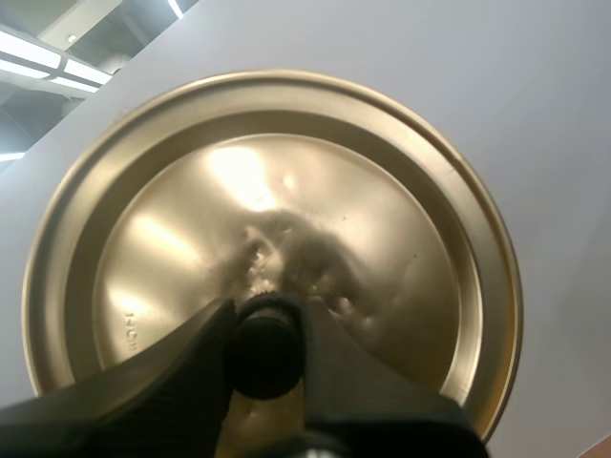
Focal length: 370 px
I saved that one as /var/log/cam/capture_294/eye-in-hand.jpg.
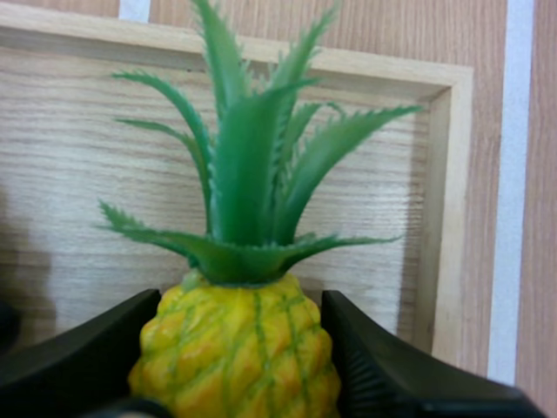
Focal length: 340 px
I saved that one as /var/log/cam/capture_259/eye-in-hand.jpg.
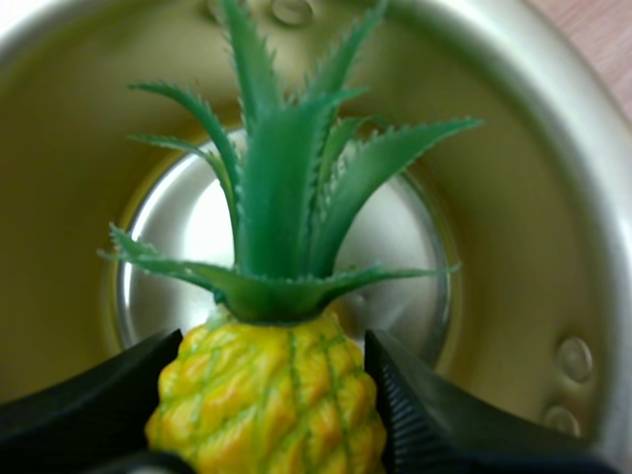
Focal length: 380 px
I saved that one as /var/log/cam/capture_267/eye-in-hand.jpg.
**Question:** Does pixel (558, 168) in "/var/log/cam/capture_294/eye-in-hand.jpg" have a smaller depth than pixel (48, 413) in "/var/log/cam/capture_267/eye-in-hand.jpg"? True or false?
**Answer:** false

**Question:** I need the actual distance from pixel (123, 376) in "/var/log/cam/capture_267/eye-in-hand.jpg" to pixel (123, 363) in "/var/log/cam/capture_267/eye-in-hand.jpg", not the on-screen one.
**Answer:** 0.6 centimeters

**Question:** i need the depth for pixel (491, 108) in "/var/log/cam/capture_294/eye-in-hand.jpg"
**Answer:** 40.4 centimeters

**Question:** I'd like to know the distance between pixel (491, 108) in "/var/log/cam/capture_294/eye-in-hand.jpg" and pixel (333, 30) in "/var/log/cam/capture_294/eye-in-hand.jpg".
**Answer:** 19.0 centimeters

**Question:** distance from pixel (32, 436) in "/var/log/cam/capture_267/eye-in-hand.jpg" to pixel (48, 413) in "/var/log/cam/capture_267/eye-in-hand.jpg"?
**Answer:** 0.6 centimeters

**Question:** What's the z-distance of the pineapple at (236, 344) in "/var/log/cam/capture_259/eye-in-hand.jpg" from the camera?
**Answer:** 7.6 centimeters

